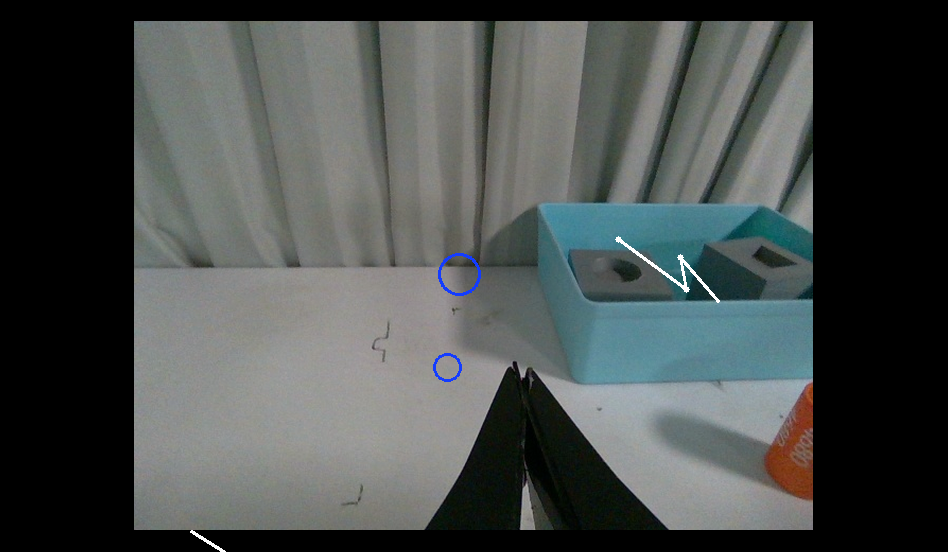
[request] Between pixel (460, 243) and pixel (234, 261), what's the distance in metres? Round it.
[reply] The segment joining pixel (460, 243) and pixel (234, 261) has a length of 0.33 m.
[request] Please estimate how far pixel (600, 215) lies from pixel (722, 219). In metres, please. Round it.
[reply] Pixel (722, 219) lies at a distance from pixel (600, 215) of about 0.17 m.
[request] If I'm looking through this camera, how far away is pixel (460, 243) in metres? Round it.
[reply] Looking through the camera, pixel (460, 243) is about 0.61 m away.
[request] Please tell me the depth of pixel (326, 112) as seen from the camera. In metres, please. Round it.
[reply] Pixel (326, 112) appears at a camera distance of 0.49 m.
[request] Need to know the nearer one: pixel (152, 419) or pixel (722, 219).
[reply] Of the two, pixel (152, 419) and pixel (722, 219), the one nearest the camera is pixel (152, 419).
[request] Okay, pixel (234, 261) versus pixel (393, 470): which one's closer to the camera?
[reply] Weighing pixel (234, 261) against pixel (393, 470) for camera distance, the nearer is pixel (393, 470).
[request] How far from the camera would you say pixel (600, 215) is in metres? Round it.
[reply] From the viewpoint of this photo, pixel (600, 215) is 0.57 m away.
